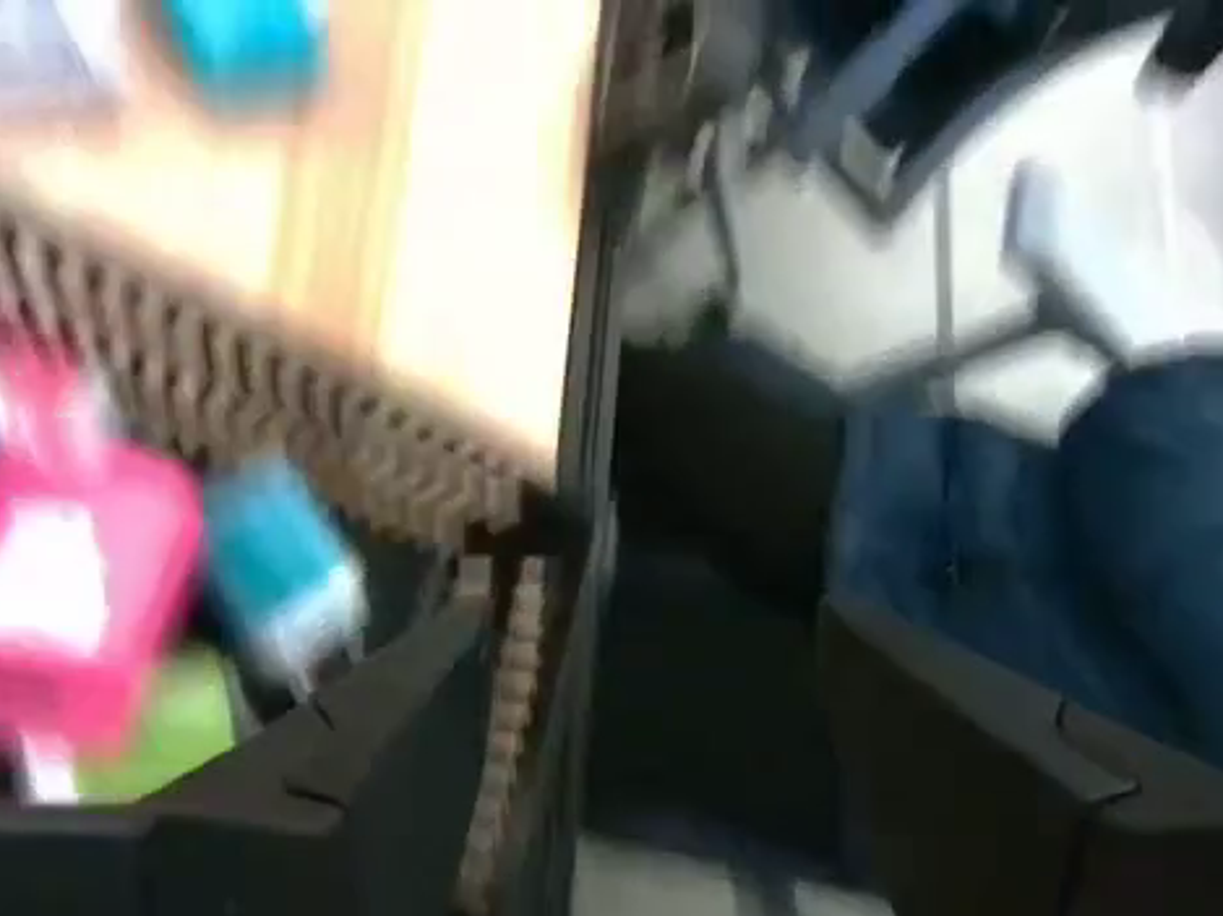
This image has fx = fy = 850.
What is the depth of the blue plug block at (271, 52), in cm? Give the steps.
True size: about 3.5 cm
Opposite edges: (183, 52), (324, 52)
Size in the image = 324 - 183 = 141 px
Depth = focal length * true size / size in the image = 850 * 3.5 / 141 = 21.1 cm
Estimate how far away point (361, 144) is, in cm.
24.2
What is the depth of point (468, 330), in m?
0.255
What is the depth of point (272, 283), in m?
0.219
